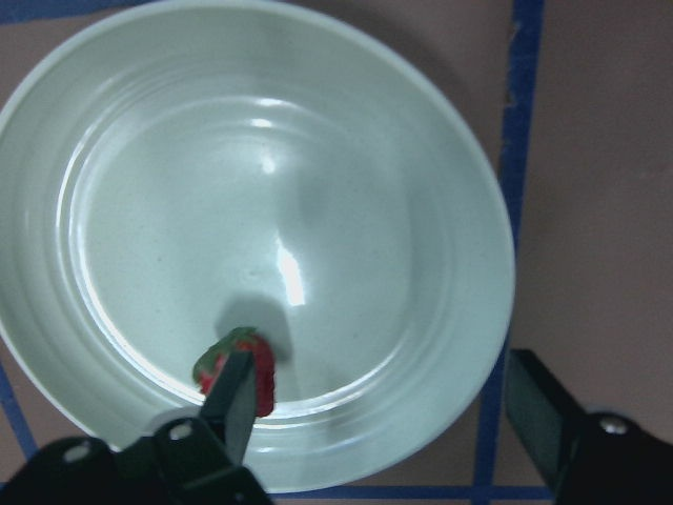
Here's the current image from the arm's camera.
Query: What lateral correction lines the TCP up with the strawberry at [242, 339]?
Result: left 5.6 centimeters
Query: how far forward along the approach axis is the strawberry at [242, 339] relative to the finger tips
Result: 4.5 centimeters
